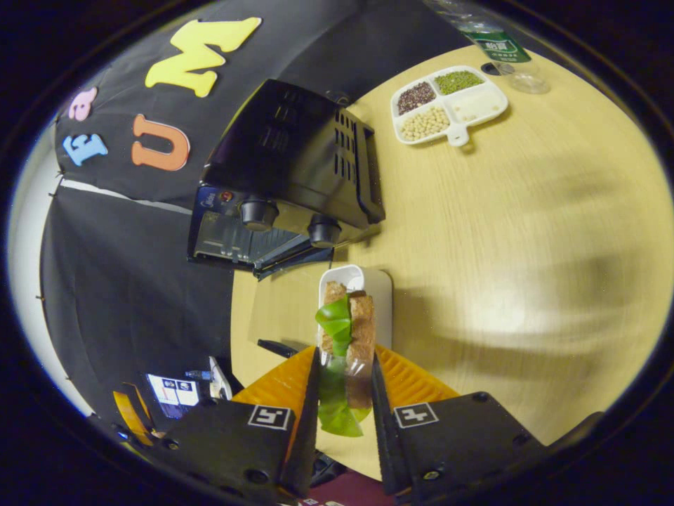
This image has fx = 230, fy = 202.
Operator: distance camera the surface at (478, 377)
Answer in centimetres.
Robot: It's about 13.8 cm away.
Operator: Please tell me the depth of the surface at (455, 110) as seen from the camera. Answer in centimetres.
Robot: 20.3 cm.
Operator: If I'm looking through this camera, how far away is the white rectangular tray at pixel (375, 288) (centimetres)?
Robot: The white rectangular tray at pixel (375, 288) sits about 22.1 cm away.
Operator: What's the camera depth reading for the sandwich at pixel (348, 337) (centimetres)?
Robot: The camera is 11.9 cm from the sandwich at pixel (348, 337).
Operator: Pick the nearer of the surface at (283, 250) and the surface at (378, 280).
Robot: Going with the surface at (378, 280).
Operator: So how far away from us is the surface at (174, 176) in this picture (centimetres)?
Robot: Approximately 77.5 cm.
